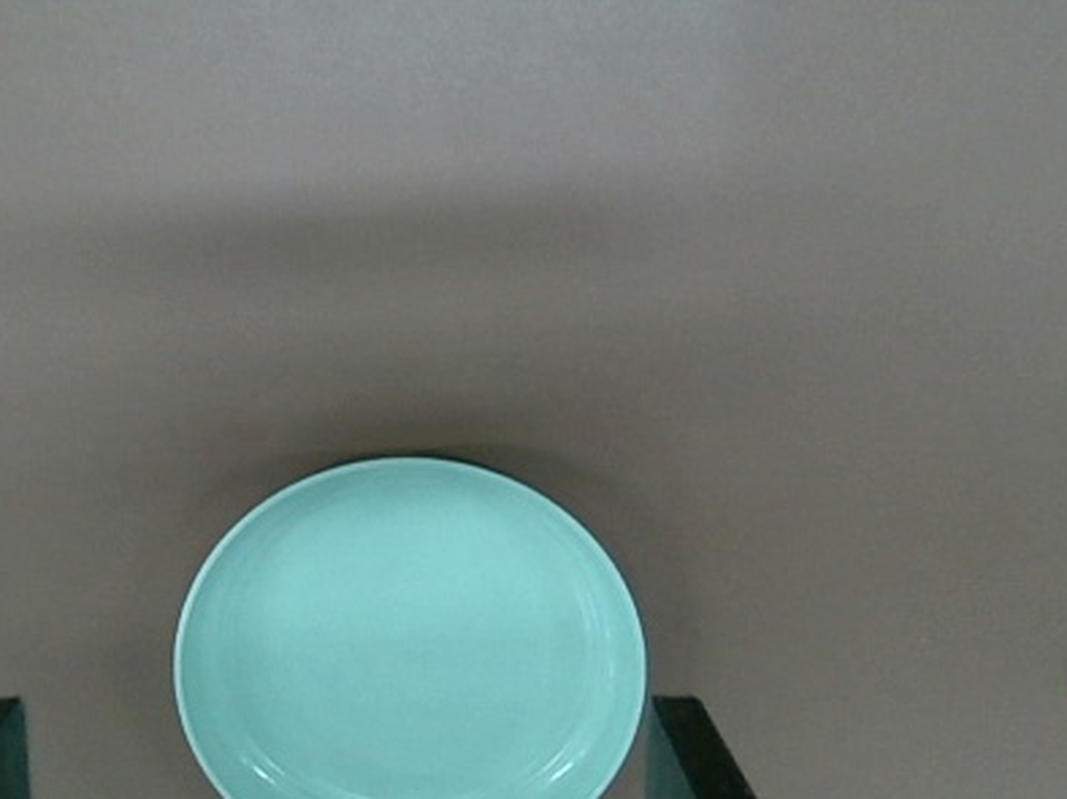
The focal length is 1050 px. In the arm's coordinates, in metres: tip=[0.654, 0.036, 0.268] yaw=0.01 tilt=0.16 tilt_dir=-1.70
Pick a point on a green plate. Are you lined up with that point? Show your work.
Green plate: pixel (410, 664)
Spot straight below the gripper: (395, 311)
Gap right in the image: about 0.003 m
Gap up in the image: about -0.158 m
Image right, in the arm's axes = (cos(yaw), sin(yaw)) = (cos(0.01), sin(0.01)) = (1.000, 0.010)
Image up, in the arm's axes = (-sin(yaw), cos(yaw)) = (-0.010, 1.000)
Move = gap right * image right + gap up * image up = 0.003 * (1.000, 0.010) + (-0.158) * (-0.010, 1.000) = (0.005, -0.158) m
New position = tip + move = (0.654, 0.036) + (0.005, -0.158) = (0.659, -0.122) m
Distance to move = sqrt(0.005^2 + (-0.158)^2) = 0.158 m
Lined up (within 0.02 m)? 0.158 >= 0.02, so no
